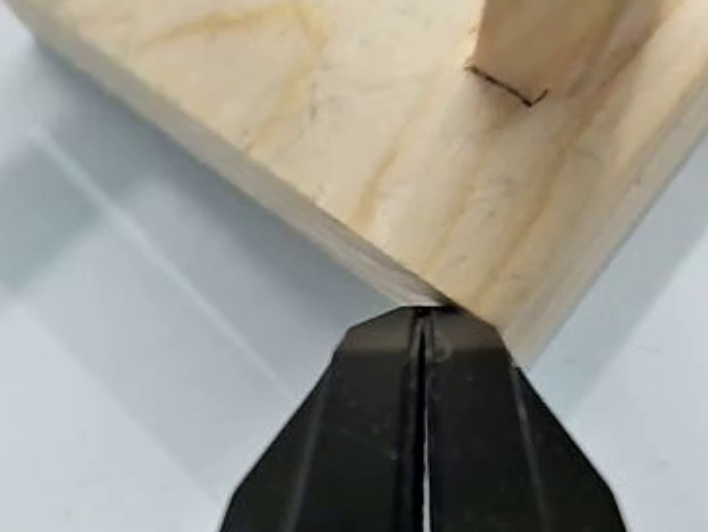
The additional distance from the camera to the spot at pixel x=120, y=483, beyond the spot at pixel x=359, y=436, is 0.07 m.
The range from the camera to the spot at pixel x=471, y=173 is 0.10 m.
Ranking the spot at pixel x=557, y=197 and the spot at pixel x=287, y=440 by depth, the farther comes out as the spot at pixel x=557, y=197.
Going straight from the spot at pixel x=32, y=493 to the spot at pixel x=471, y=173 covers 0.11 m.
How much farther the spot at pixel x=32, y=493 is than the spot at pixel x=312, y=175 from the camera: 0.03 m.
